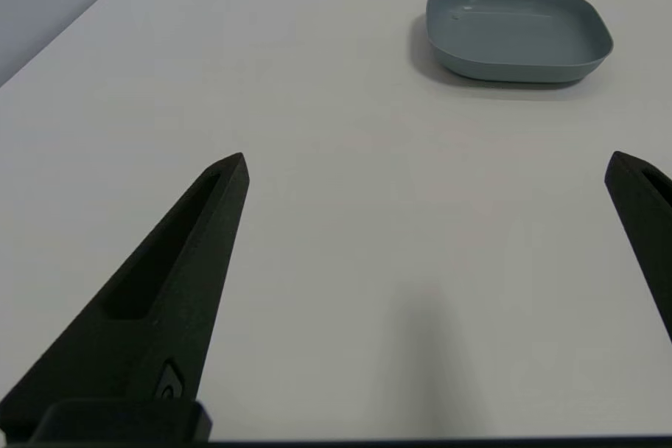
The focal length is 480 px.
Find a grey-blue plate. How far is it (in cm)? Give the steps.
Location: (518, 31)
Opposite edges: (426, 29), (611, 39)
Size in the image = √((611 − 426)² + (39 − 29)²) = 185 px
Actual size ≈ 14.0 cm
Distance = focal length × actual size ÷ size in the image = 480 × 14.0 ÷ 185 = 36.3 cm
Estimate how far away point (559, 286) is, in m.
0.21
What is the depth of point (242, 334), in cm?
19.9
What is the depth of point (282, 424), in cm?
17.2
